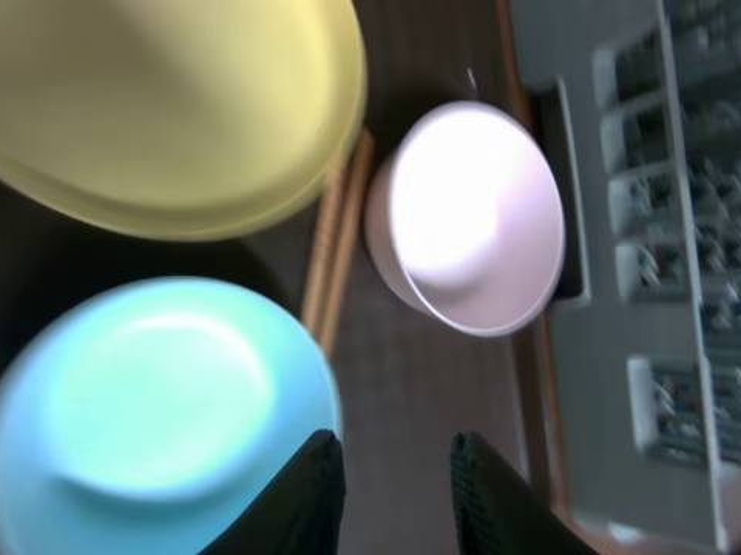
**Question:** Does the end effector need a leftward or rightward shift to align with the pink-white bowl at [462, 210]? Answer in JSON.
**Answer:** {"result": "right"}

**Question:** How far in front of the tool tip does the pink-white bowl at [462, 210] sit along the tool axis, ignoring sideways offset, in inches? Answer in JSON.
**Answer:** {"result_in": 8.8}

